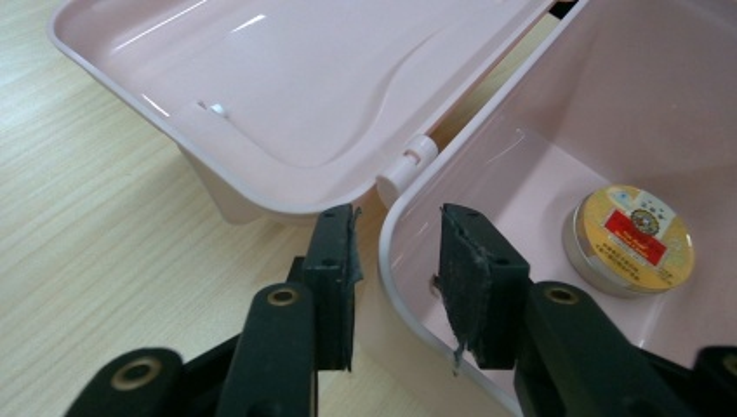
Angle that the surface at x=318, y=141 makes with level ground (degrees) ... 8 degrees
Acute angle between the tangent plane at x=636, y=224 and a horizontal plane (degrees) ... 3 degrees
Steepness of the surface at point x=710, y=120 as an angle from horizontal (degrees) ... 89 degrees
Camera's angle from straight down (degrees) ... 26 degrees
